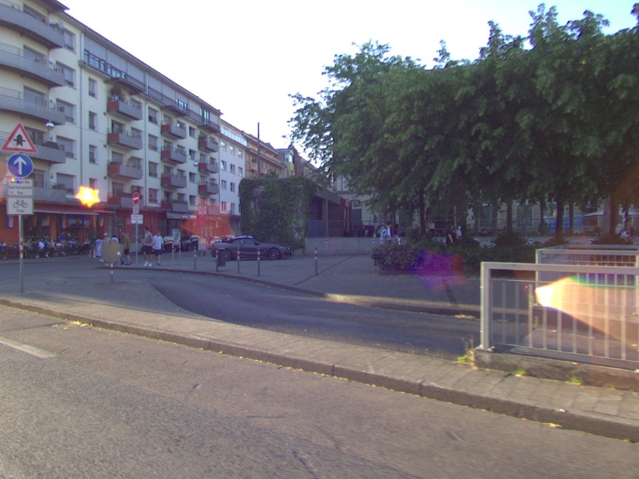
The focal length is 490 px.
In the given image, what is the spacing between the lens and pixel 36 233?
40.2m

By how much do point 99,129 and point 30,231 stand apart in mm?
10483

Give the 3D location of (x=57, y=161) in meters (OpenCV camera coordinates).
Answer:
(-18.99, -5.48, 33.28)

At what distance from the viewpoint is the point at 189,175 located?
195 feet

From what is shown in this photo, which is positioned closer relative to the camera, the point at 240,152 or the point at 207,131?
the point at 207,131

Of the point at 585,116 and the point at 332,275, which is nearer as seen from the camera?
the point at 585,116

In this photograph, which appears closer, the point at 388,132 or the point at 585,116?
the point at 585,116

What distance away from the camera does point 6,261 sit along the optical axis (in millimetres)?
28988

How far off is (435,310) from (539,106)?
835 centimetres

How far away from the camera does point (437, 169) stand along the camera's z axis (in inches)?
586

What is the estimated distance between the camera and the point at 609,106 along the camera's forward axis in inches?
561

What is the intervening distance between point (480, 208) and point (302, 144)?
17.8 m

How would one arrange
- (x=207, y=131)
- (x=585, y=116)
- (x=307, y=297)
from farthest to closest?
(x=207, y=131) → (x=585, y=116) → (x=307, y=297)

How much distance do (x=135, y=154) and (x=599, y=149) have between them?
1657 inches

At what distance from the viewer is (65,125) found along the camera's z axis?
35843 mm

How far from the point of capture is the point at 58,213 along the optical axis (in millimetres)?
33487

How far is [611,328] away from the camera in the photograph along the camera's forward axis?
8.13 m

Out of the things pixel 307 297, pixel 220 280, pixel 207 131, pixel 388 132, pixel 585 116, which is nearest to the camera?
pixel 307 297

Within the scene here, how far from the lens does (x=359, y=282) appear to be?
14.4m

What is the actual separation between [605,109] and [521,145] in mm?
2318

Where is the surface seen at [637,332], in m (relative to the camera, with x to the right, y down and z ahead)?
(4.71, 1.34, 8.02)

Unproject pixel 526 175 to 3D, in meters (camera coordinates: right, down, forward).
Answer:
(5.87, -1.80, 14.79)

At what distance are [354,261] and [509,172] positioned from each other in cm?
1179
